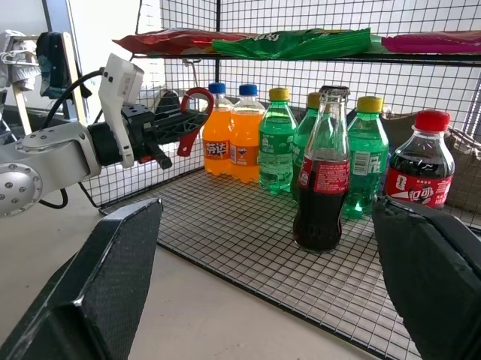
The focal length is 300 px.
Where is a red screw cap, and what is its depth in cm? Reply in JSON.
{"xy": [432, 121], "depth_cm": 28.8}
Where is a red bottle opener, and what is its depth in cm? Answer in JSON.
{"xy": [186, 144], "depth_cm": 38.0}
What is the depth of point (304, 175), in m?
0.311
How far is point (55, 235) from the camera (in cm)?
34.7
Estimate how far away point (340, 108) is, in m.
0.301
